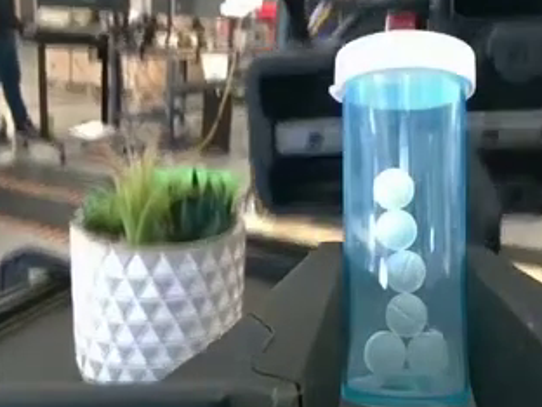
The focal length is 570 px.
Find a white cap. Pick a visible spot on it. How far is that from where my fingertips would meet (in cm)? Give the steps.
Where the fingertips would meet: pixel (402, 267), depth ~ 11.0 cm
White cap: pixel (393, 49), depth ~ 9.6 cm
Forward = object depth - fingertip depth = 9.6 - 11.0 = -1.4 cm
Right of the fingertips ~ -0.3 cm
Down from the fingertips ~ -3.9 cm
Total distance = sqrt(forward**2 + right**2 + down**2) = sqrt((-1.4)**2 + (-0.3)**2 + (-3.9)**2) = 4.2 cm
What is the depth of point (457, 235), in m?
0.097
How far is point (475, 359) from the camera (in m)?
0.092
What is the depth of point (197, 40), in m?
4.240
